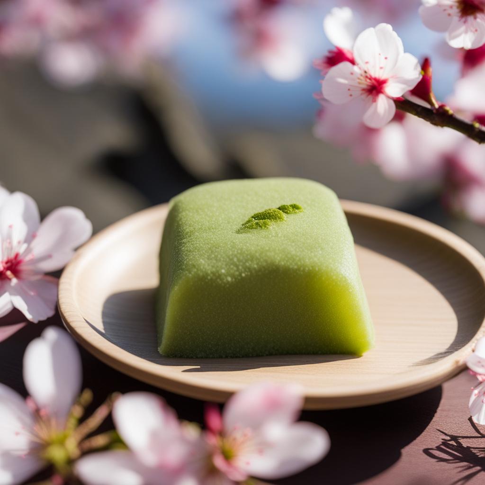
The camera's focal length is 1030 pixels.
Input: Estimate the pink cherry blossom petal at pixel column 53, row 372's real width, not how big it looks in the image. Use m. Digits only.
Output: 0.012
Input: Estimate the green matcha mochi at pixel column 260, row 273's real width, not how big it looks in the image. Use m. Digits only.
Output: 0.053
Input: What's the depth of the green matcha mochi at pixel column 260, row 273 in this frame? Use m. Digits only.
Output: 0.265
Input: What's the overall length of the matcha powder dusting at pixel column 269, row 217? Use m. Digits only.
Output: 0.019
